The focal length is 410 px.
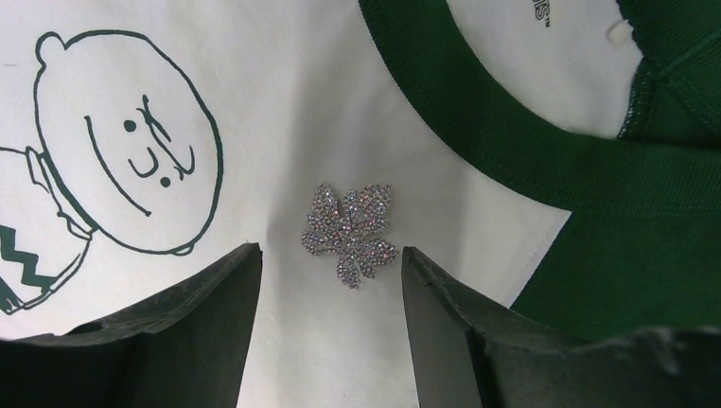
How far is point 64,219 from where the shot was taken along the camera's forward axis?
0.19 metres

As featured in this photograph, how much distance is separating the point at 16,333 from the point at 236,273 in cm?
20.3

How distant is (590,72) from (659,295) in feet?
0.27

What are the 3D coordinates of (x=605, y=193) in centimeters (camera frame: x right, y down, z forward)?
(8.1, -0.3, 13.8)

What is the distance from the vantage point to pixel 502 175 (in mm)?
142

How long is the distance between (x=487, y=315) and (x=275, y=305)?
11.7 cm

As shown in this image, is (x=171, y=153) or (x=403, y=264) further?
(x=171, y=153)

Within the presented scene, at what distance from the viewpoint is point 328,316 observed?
176 mm

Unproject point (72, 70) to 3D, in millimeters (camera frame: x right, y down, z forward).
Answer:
(-117, -54, 160)

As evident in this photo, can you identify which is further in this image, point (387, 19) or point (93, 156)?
point (93, 156)

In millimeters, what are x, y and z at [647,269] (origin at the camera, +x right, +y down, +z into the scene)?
(99, 23, 144)

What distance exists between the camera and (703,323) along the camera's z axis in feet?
0.49

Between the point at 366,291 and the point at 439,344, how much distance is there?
0.08 metres

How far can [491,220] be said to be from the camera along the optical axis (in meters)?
0.15

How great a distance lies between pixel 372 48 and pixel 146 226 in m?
0.13

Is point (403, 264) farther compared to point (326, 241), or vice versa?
point (326, 241)

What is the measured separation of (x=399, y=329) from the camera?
0.17m

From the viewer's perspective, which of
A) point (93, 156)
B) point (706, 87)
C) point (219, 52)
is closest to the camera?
point (706, 87)

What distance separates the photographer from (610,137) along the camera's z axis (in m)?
0.13

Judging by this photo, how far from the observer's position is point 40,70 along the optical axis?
0.533 ft

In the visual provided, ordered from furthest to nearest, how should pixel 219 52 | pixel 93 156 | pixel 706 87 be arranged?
pixel 93 156, pixel 219 52, pixel 706 87

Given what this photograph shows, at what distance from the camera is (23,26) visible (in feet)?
0.52
